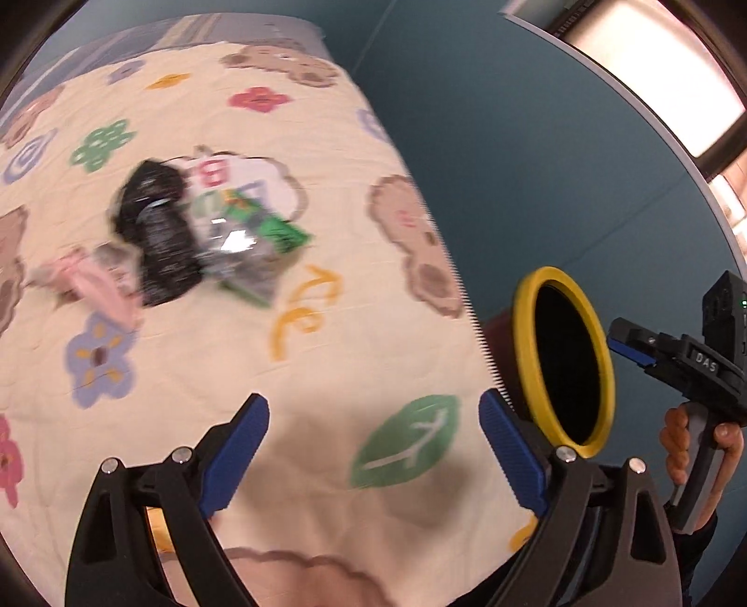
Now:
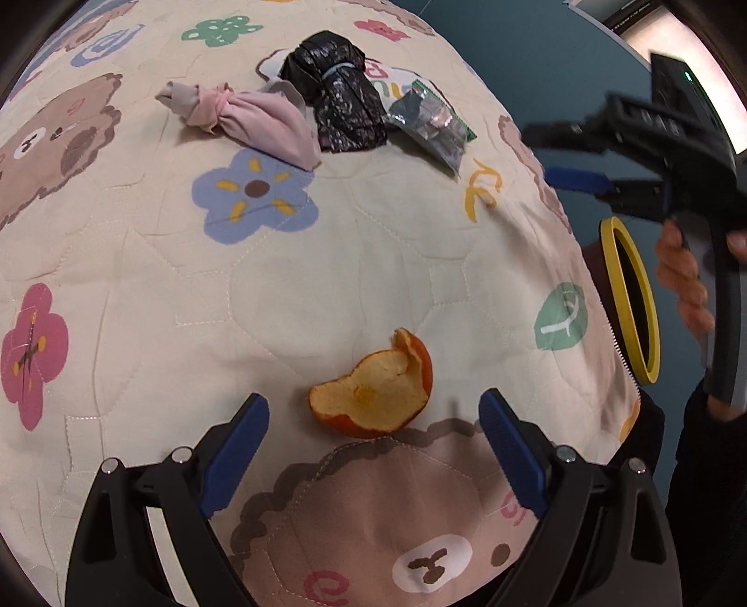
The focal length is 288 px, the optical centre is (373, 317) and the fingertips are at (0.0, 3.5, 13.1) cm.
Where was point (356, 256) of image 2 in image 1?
[160, 418]
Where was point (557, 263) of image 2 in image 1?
[410, 377]
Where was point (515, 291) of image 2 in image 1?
[323, 431]
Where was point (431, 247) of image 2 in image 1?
[221, 402]
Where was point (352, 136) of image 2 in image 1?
[165, 284]
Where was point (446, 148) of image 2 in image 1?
[253, 276]
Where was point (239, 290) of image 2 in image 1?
[94, 444]
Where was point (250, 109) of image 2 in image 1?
[85, 280]
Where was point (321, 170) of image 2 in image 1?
[143, 328]
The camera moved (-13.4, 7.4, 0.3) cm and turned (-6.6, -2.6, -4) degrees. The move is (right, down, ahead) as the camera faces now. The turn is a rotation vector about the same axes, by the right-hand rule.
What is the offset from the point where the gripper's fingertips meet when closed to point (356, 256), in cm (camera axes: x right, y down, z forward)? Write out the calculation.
Match in image 1: (160, 418)
Lens distortion: too large to triangulate
Estimated depth: about 15.5 cm
Right of the camera = (x - centre x) * depth / focal length = (356 - 373) * 15.5 / 288 = -0.9 cm
Down from the camera = (y - centre y) * depth / focal length = (256 - 317) * 15.5 / 288 = -3.3 cm
Offset = (right, down, depth) - fingertips = (-0.9, -3.3, 15.5) - (0.0, 3.5, 13.1) = (-0.9, -6.8, 2.4) cm
Would the fingertips close on that exact spot? no
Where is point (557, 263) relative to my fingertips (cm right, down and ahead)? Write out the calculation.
Match in image 1: (410, 377)
Lens distortion: too large to triangulate
Estimated depth: about 22.5 cm
Right of the camera: about 17.1 cm
Down from the camera: about -5.0 cm
Offset = (right, down, depth) - fingertips = (17.1, -5.0, 22.5) - (0.0, 3.5, 13.1) = (17.1, -8.5, 9.4) cm
Would the fingertips close on that exact spot? no
